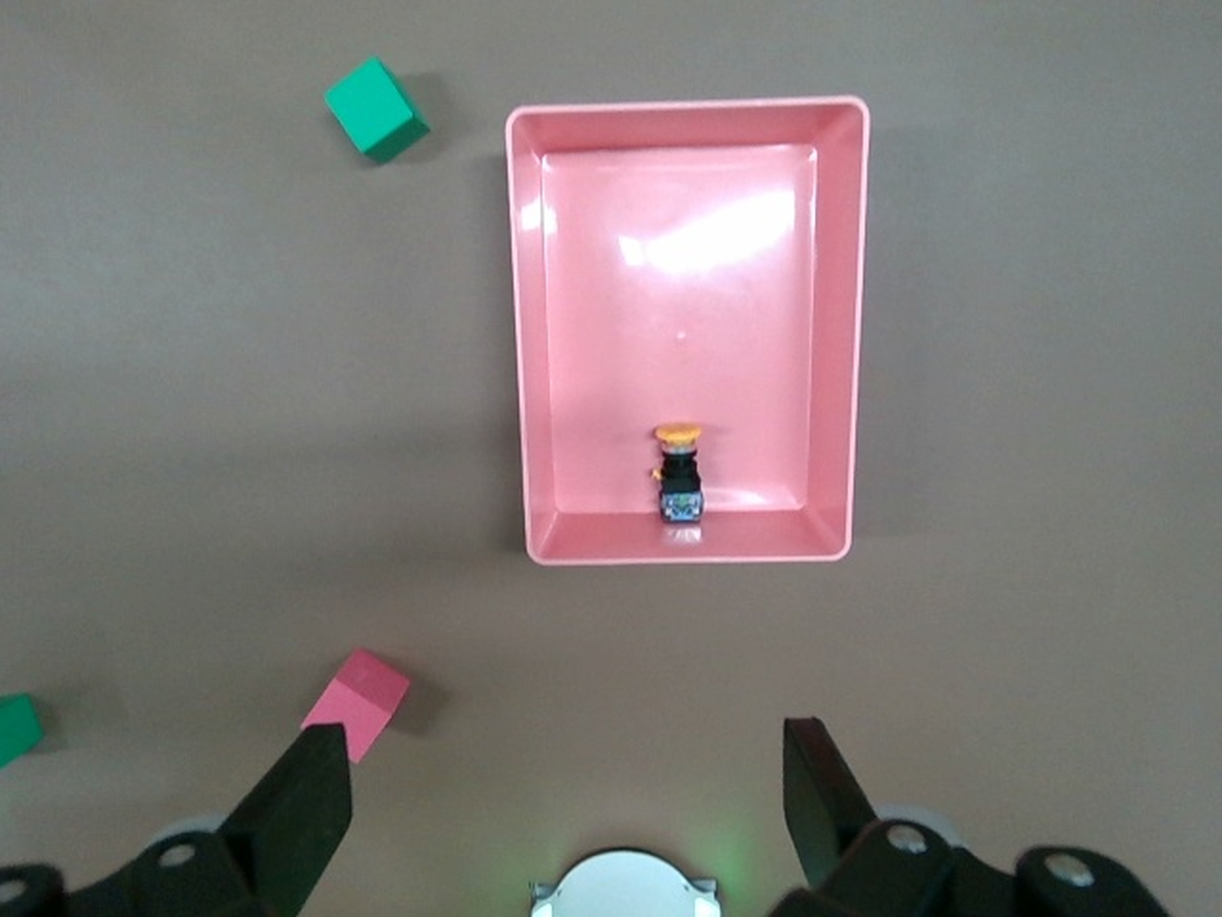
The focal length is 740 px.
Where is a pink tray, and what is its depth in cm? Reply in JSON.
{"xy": [841, 344], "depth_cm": 55.6}
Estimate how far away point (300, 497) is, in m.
0.657
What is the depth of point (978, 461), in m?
0.630
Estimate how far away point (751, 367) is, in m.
0.619
